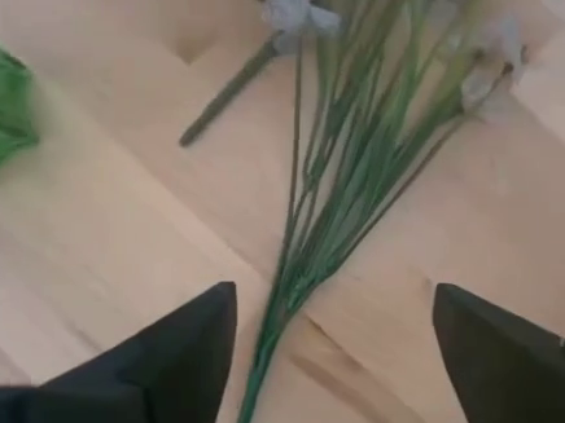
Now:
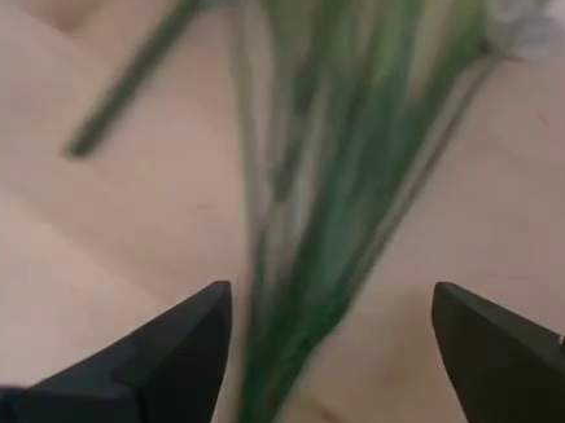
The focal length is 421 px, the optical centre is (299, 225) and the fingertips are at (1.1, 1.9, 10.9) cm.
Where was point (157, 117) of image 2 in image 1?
[239, 128]
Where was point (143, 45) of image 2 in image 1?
[235, 79]
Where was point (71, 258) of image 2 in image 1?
[178, 212]
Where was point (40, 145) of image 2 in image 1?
[163, 135]
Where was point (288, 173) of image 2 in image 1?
[316, 175]
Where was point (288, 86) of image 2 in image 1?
[323, 119]
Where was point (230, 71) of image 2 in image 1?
[289, 104]
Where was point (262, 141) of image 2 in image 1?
[302, 154]
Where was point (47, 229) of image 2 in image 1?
[164, 191]
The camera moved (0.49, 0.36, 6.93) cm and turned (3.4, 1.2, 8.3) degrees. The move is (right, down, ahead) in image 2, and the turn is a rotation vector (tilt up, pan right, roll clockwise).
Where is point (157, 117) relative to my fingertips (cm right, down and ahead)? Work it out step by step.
Match in image 1: (239, 128)
Lens distortion: small
Without the rotation = (239, 128) rotated by (-3.4, -1.2, -8.3) degrees = (219, 164)
Shift in x = 219 - 157 = 62 px
Pixels from centre = 219 - 299 = -80 px
Depth = (focal length · move right - pixels from centre · move ahead) / shift = (421 · 0.49 - (-80) · 6.93) / 62 = (206.29 - (-554.4)) / 62 = 760.69 / 62 = 12.3 cm
Right of the camera = (x - centre x) · depth / focal length = (157 - 299) · 12.3 / 421 = -4.1 cm
Down from the camera = (y - centre y) · depth / focal length = (117 - 225) · 12.3 / 421 = -3.2 cm
From the fingertips = (right, down, depth) - fingertips = (-4.1, -3.2, 12.3) - (1.1, 1.9, 10.9) = (-5.2, -5.1, 1.4) cm
Between the fingers? no
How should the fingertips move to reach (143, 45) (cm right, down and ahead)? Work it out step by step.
Match in image 1: (235, 79)
Lens distortion: small
Without the rotation = (235, 79) rotated by (-3.4, -1.2, -8.3) degrees = (209, 117)
Shift in y = 117 - 45 = 72 px
Pixels from centre = 117 - 225 = -108 px
Depth = (focal length · move down - pixels from centre · move ahead) / shift = (421 · 0.36 - (-108) · 6.93) / 72 = (151.56 - (-748.44)) / 72 = 900 / 72 = 12.5 cm
Right of the camera = (x - centre x) · depth / focal length = (143 - 299) · 12.5 / 421 = -4.6 cm
Down from the camera = (y - centre y) · depth / focal length = (45 - 225) · 12.5 / 421 = -5.3 cm
From the fingertips = (right, down, depth) - fingertips = (-4.6, -5.3, 12.5) - (1.1, 1.9, 10.9) = (-5.7, -7.2, 1.6) cm
Between the fingers? no
